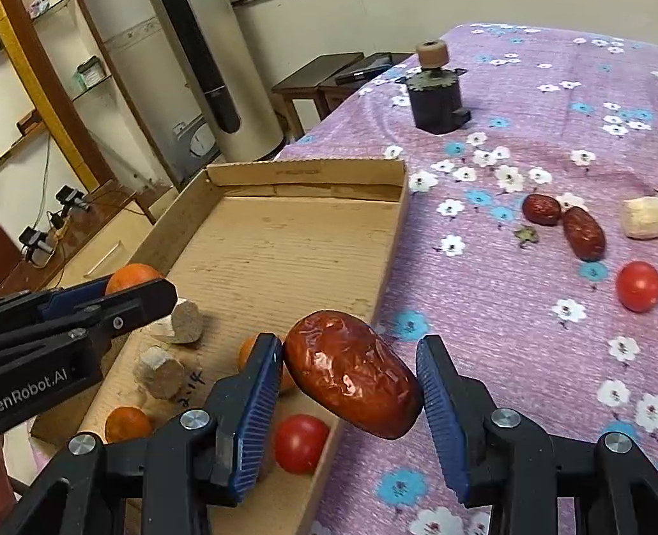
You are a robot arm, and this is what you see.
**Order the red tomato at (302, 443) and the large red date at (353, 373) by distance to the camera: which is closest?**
the large red date

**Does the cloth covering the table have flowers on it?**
Yes, the cloth has a pattern of white and blue flowers.

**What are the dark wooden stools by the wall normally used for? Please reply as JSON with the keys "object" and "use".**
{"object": "stool", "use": "sitting on"}

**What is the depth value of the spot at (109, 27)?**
146.7 cm

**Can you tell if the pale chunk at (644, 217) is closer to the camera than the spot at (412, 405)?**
no

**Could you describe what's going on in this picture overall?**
A black two-fingered gripper is holding a wrinkled reddish-brown date near an open cardboard box containing small tomatoes, orange round items and pale chunks. The box sits on a table with a purple floral cloth, where more dates, a tomato, a pale chunk and a dark cylinder are laid out. Behind it are dark stools, a tall silvery appliance and some shelves.

